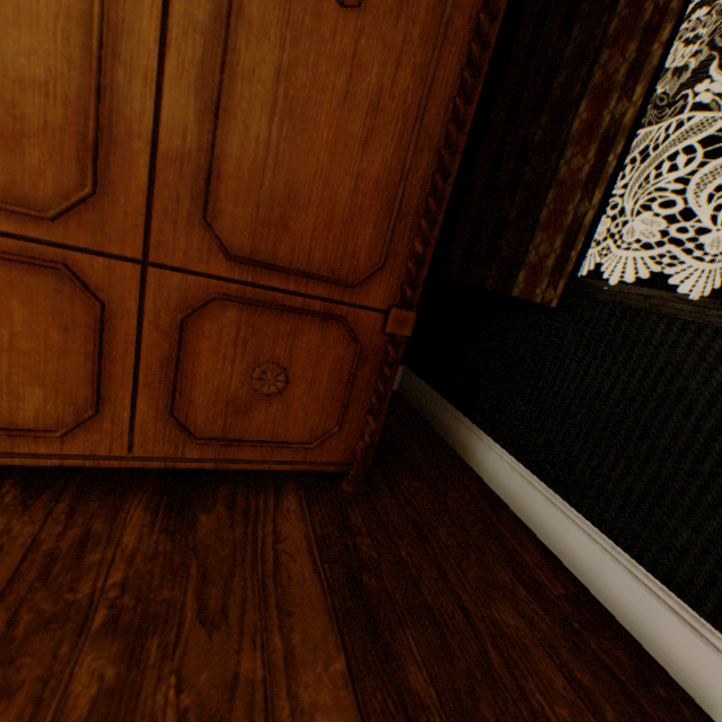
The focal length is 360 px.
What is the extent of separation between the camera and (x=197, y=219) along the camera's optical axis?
81cm

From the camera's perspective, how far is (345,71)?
0.80 m

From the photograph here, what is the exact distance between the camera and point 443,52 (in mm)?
843

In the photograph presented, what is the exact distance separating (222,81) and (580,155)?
1048 mm

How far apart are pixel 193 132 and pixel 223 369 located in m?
0.53

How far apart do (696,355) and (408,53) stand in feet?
3.24

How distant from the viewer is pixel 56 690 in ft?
1.80

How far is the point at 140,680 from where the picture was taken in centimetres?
59

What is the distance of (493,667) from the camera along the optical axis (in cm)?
75

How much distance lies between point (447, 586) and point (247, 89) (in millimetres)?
1238

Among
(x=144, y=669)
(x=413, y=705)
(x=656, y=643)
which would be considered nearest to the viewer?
(x=144, y=669)

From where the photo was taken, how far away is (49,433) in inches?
33.5

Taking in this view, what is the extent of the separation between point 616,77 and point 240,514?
1.64 metres

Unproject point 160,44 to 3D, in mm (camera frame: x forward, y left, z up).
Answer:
(688, 381, 603)

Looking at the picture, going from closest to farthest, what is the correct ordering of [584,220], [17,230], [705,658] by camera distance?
[17,230], [705,658], [584,220]

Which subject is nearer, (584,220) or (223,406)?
(223,406)

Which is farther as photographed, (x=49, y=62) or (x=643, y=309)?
(x=643, y=309)

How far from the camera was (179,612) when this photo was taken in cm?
70

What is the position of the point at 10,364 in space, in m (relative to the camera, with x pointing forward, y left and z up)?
(0.79, 0.77, -0.01)

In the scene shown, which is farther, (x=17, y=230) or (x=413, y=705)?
(x=17, y=230)

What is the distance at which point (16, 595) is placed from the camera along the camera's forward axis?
2.16 feet

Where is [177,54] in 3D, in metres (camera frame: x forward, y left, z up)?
(0.70, 0.36, 0.59)

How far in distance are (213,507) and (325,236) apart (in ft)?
2.54
